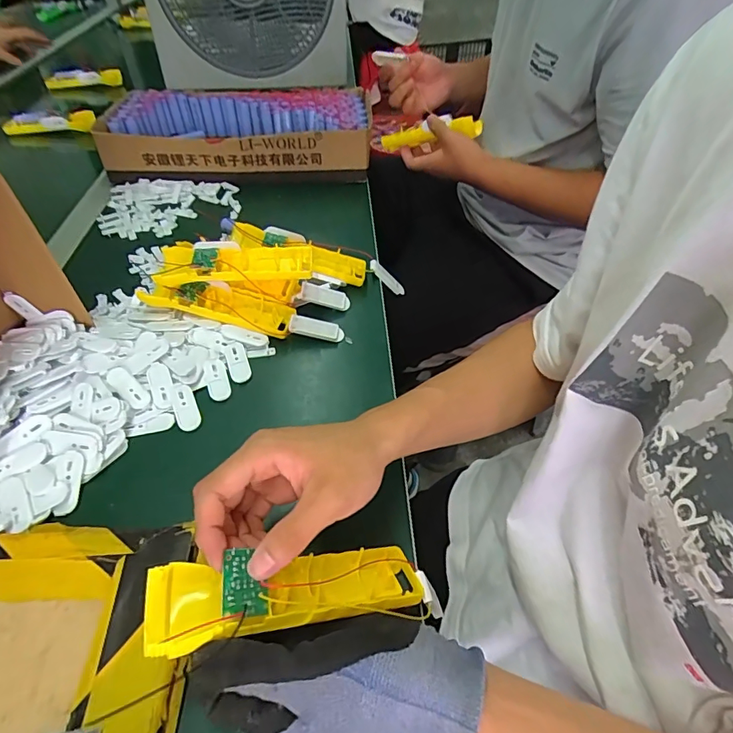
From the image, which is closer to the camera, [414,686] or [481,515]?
[414,686]

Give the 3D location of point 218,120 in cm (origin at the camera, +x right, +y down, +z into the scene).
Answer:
(-26.8, -44.6, 83.9)

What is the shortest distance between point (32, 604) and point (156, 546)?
7.7 cm

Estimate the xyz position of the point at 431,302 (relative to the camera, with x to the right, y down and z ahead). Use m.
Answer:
(0.108, -0.106, 0.769)

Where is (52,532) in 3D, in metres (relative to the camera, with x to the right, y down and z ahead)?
(-0.223, 0.117, 0.327)

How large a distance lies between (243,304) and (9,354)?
212mm

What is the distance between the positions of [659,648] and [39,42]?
122.5cm

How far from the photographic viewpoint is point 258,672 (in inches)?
8.78

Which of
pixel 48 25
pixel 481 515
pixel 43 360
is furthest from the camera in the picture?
pixel 48 25

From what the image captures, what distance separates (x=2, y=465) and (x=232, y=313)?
23.2 centimetres

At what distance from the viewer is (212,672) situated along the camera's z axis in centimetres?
22.3

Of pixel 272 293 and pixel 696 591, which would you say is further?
pixel 272 293

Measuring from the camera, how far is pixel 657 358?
271 millimetres

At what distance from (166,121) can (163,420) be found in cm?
61.7

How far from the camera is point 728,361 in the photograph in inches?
8.50

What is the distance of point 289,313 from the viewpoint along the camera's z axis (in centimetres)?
50.6

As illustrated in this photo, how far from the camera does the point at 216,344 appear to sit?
1.534ft

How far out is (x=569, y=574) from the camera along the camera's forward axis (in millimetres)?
343

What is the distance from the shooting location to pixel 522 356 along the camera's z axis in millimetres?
412

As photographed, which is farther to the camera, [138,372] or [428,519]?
[428,519]

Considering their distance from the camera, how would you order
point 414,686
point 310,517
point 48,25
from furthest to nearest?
point 48,25 → point 310,517 → point 414,686

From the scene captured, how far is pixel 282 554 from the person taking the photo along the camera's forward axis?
10.13 inches

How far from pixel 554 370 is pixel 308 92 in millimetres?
657
